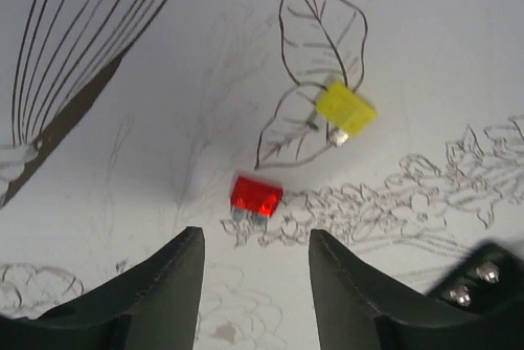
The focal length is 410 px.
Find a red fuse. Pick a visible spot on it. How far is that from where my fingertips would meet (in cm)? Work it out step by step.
Where the fingertips would meet: pixel (242, 236), depth ≈ 15.0 cm
Red fuse: pixel (255, 196), depth ≈ 16.0 cm
Forward = object depth - fingertip depth = 16.0 - 15.0 = 1.0 cm
Right of the fingertips ≈ 0.5 cm
Down from the fingertips ≈ -1.4 cm
Total distance = √(forward² + right² + down²) = √(1.0² + 0.5² + (-1.4)²) = 1.8 cm
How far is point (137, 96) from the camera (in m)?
0.143
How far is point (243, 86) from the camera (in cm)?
14.1
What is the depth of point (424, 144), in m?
0.151
